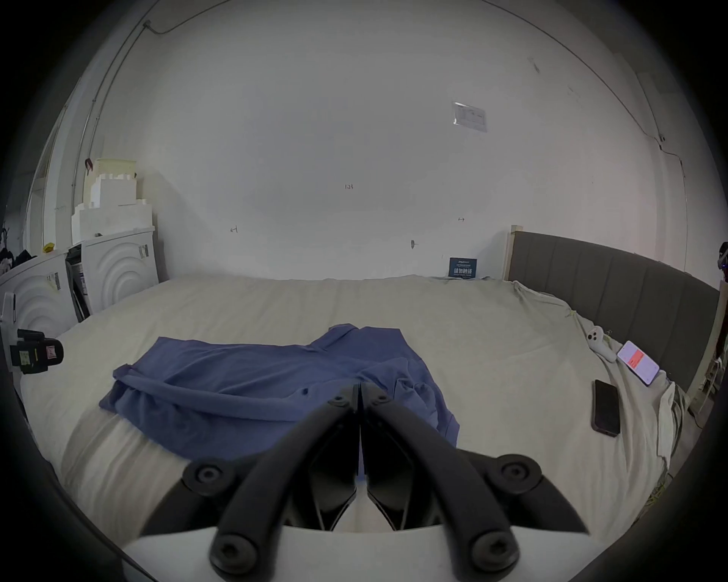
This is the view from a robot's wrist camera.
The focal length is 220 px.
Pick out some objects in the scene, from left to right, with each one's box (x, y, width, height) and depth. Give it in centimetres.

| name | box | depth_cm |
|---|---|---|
| blue shirt | [100, 324, 359, 136] | 24.3 |
| dark blue box | [448, 258, 29, 21] | 114.0 |

